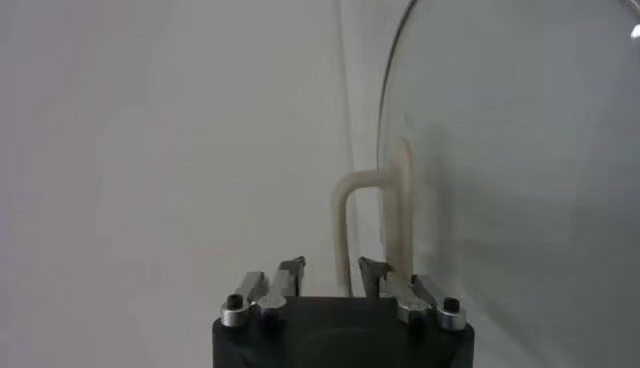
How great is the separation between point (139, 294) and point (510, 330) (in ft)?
1.76

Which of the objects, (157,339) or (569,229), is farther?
(157,339)

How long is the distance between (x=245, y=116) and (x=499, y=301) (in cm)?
42.1

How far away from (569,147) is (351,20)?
34.8cm

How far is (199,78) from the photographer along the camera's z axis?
47.4 cm

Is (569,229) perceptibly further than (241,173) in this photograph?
No

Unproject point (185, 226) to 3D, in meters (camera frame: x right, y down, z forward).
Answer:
(-0.209, 0.063, 0.505)

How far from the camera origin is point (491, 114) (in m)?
0.14

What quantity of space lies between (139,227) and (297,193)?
24.6 centimetres

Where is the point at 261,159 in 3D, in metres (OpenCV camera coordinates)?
(-0.091, -0.039, 0.499)

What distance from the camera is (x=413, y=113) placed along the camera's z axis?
0.689 feet

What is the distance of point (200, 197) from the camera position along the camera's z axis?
500 millimetres

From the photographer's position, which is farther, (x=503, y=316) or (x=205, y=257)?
(x=205, y=257)

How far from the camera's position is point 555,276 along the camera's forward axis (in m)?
0.12

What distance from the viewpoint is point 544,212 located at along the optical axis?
11.6cm

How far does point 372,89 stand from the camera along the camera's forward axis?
34.2 cm

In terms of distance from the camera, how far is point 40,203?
0.48 m
